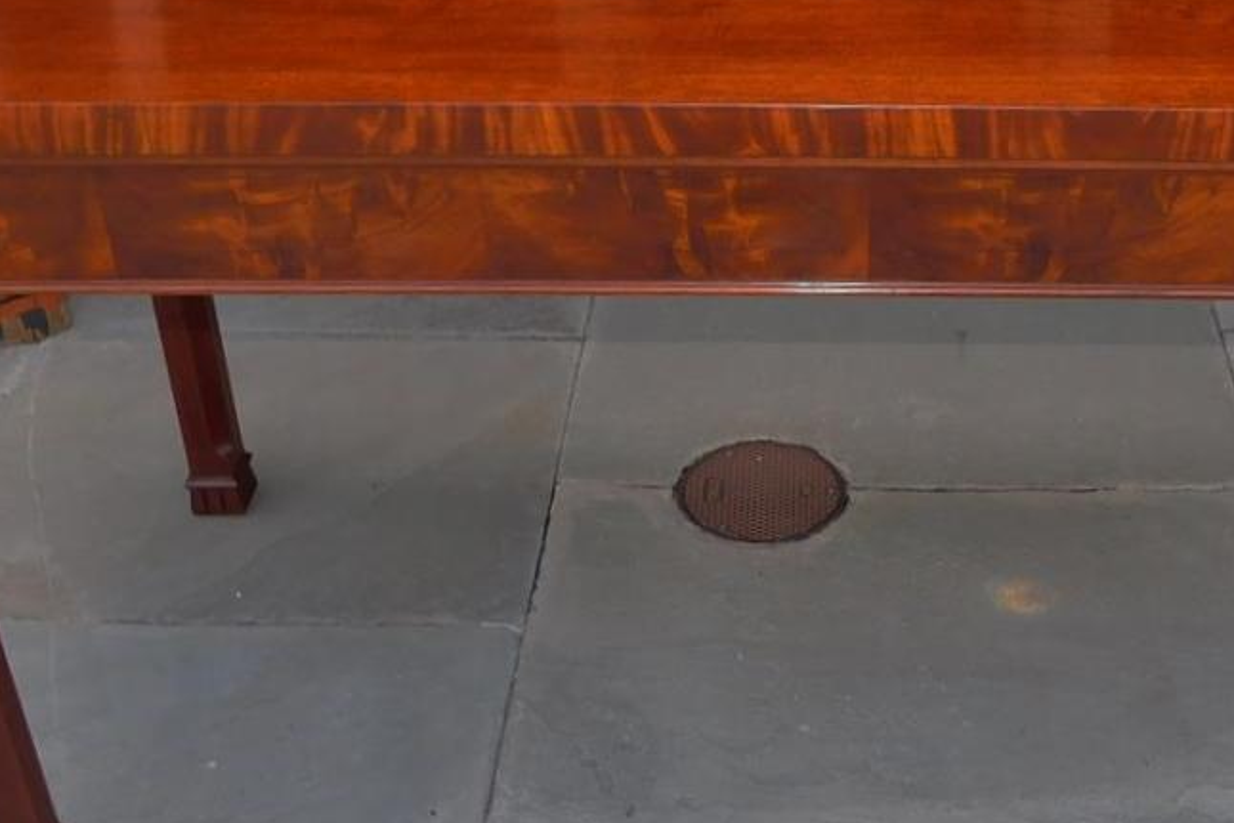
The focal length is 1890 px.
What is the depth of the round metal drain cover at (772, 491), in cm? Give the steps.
Endpoints: (671, 491), (850, 491)
Physical span: about 25.0 cm
Apparent span = 850 - 671 = 179 px
Distance from the camera = focal length * physical span / apparent span = 1890 * 25.0 / 179 = 264.0 cm
